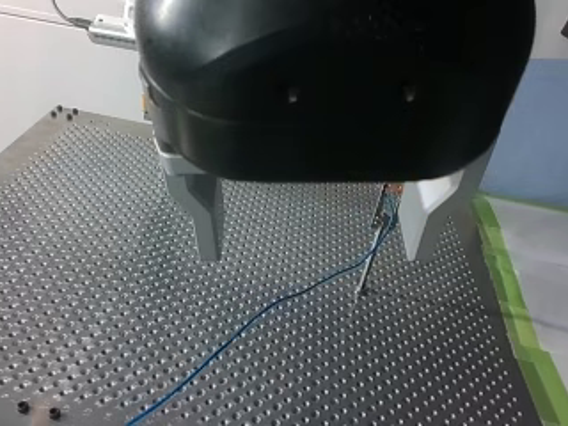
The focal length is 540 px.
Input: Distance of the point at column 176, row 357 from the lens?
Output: Its depth is about 58.1 cm.
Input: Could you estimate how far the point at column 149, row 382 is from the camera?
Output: The point at column 149, row 382 sits about 54.8 cm away.
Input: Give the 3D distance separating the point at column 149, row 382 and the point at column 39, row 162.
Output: My estimate is 48.8 cm.
